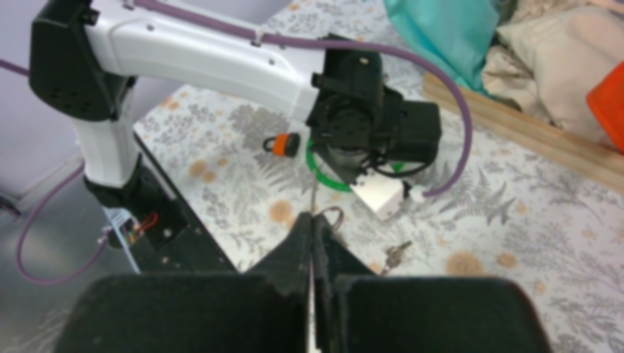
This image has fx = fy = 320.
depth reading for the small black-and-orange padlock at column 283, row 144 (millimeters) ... 580
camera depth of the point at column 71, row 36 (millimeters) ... 238
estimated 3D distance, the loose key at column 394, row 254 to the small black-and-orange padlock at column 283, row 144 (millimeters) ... 273
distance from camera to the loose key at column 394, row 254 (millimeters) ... 456
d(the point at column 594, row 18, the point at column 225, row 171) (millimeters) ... 614
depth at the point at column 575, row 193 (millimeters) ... 436
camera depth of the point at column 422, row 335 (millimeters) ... 30
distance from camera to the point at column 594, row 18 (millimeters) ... 424
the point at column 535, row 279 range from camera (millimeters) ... 397
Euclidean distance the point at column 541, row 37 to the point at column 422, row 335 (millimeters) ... 557
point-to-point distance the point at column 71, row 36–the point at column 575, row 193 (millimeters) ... 593
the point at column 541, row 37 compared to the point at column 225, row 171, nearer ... point at column 541, row 37
